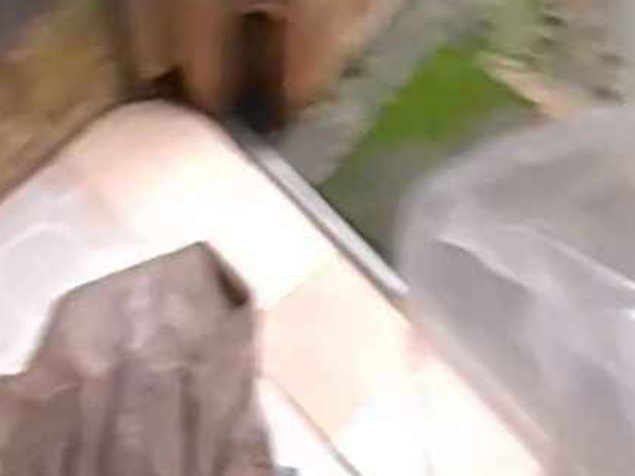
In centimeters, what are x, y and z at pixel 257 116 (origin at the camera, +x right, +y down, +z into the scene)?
(-7.1, -14.1, 137.6)

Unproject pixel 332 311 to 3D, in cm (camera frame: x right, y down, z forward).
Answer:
(1.6, 8.4, 133.0)

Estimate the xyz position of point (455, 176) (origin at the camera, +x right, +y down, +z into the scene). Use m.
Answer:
(0.076, -0.034, 0.653)

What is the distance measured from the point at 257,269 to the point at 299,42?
25.6 cm

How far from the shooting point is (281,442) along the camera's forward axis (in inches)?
48.52

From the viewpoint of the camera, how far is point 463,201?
0.648 metres

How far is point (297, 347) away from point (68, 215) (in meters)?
0.296

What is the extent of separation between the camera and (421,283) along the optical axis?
27.76 inches

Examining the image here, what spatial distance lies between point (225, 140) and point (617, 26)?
63.8cm

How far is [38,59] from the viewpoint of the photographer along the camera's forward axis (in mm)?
1174

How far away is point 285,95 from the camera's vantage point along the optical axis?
4.470ft

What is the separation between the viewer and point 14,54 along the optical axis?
3.723 ft

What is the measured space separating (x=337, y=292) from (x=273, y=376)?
0.119 meters

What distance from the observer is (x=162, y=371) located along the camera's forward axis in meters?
1.256

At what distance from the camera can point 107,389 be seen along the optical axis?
1248mm

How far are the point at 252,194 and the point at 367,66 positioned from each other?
290 millimetres

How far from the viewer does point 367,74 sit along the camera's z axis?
61.01 inches
